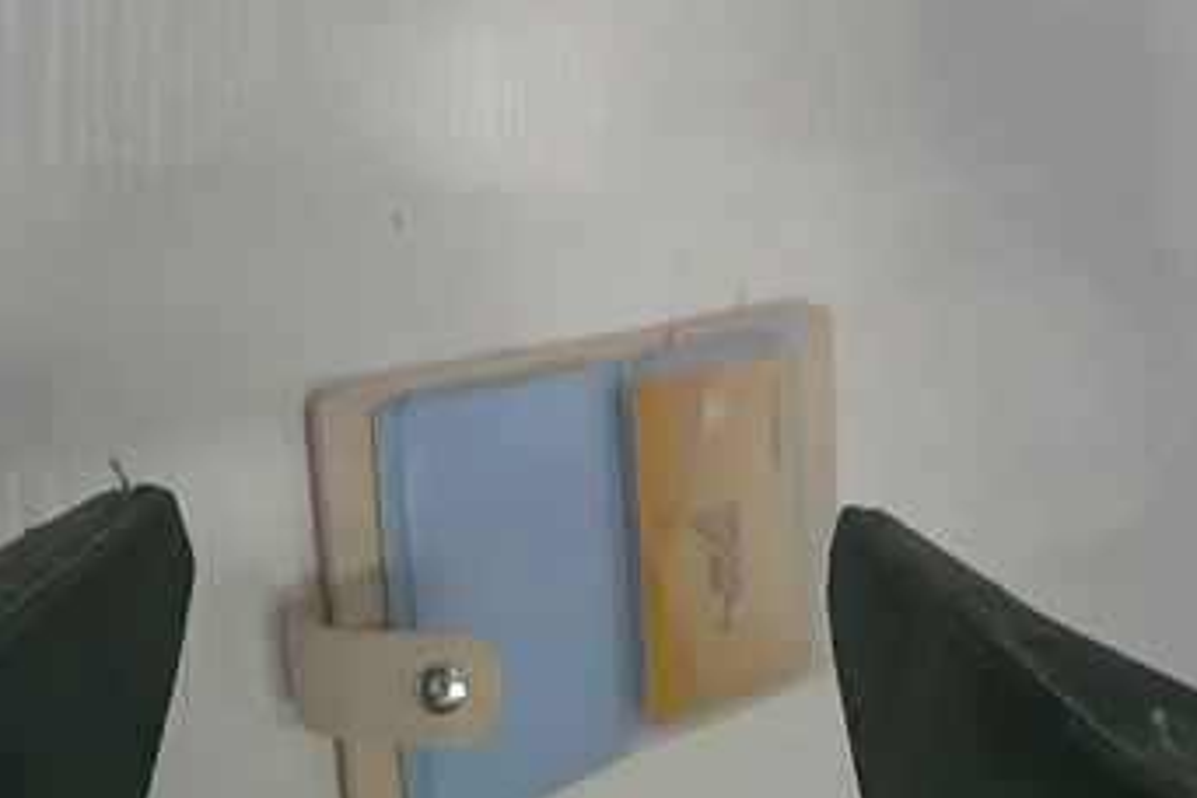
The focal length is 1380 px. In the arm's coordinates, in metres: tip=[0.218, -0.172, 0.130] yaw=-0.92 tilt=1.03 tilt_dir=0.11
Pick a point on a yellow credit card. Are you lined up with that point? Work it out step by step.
Yellow credit card: at (719, 428)
Where the gripper would land if it went straight down: (69, 428)
Offset right in the image ≈ 0.161 m
Offset up in the image ≈ -0.010 m
Image right, in the arm's axes = (cos(yaw), sin(yaw)) = (cos(-0.92), sin(-0.92)) = (0.606, -0.796)
Image up, in the arm's axes = (-sin(yaw), cos(yaw)) = (0.796, 0.606)
Move = offset right * image right + offset up * image up = 0.161 * (0.606, -0.796) + (-0.010) * (0.796, 0.606) = (0.090, -0.134) m
Goal = tip + move = (0.218, -0.172) + (0.090, -0.134) = (0.308, -0.306) m
Distance to move = sqrt(0.090^2 + (-0.134)^2) = 0.161 m
Lined up (within 0.02 m)? 0.161 >= 0.02, so no
